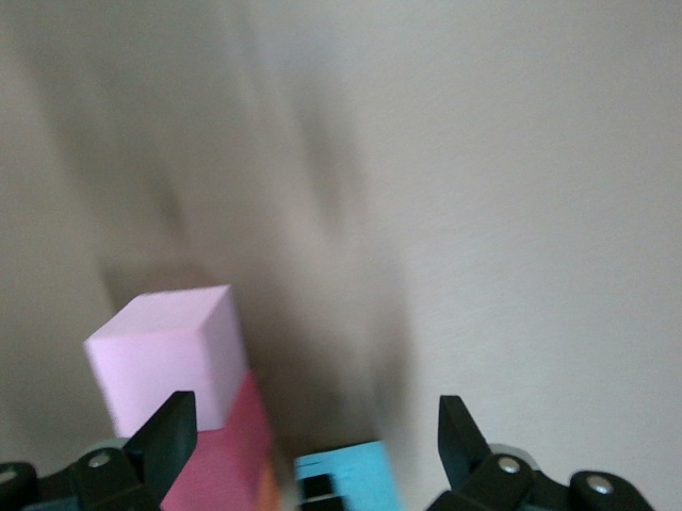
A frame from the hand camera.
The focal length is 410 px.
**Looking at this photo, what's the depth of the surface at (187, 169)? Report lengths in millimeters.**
240 millimeters

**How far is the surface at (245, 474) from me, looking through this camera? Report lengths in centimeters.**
24.3 centimeters

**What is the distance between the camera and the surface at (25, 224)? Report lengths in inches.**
9.8 inches

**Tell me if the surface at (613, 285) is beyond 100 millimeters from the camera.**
yes

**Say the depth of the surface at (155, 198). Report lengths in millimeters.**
245 millimeters

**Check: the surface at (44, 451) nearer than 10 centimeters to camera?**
no

